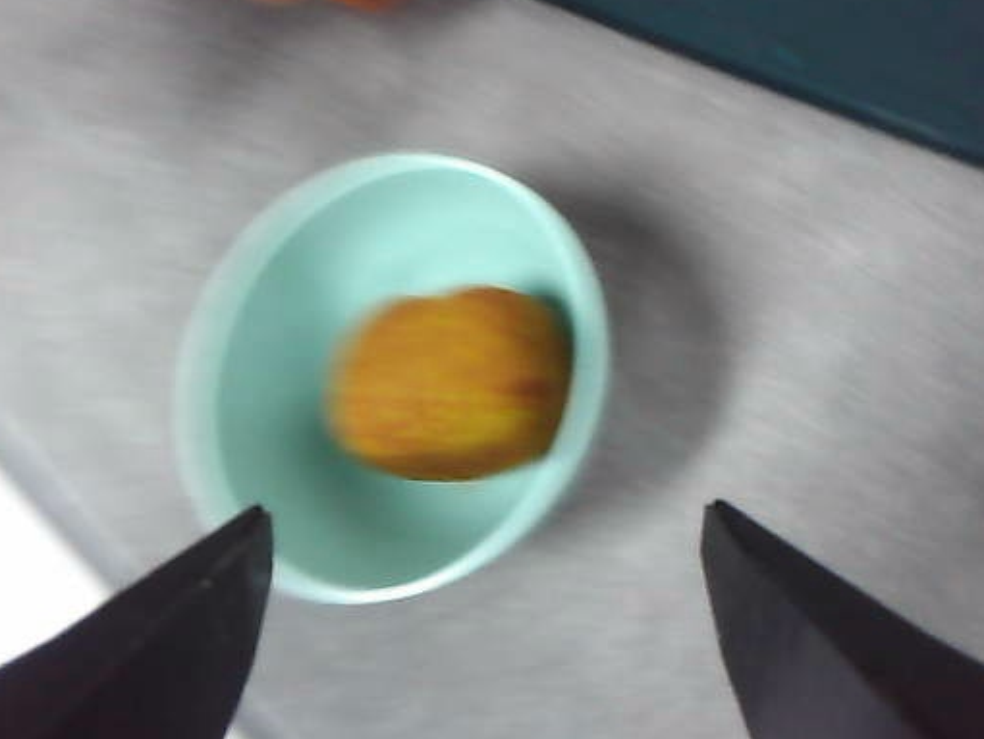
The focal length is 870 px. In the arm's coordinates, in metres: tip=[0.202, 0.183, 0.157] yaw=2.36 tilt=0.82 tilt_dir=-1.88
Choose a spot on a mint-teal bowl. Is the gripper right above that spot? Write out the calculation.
Mint-teal bowl: at (384, 228)
Where the gripper would land: (695, 585)
Gap right in the picture: about -0.080 m
Gap up in the picture: about 0.104 m
Picture right, in the arm's axes = (cos(yaw), sin(yaw)) = (cos(2.36), sin(2.36)) = (-0.710, 0.704)
Picture up, in the arm's axes = (-sin(yaw), cos(yaw)) = (-0.704, -0.710)
Move = gap right * picture right + gap up * picture up = -0.080 * (-0.710, 0.704) + 0.104 * (-0.704, -0.710) = (-0.016, -0.130) m
Target = tip + move = (0.202, 0.183) + (-0.016, -0.130) = (0.186, 0.053) m
Distance to move = sqrt((-0.016)^2 + (-0.130)^2) = 0.131 m
Lined up (within 0.02 m)? 0.131 >= 0.02, so no
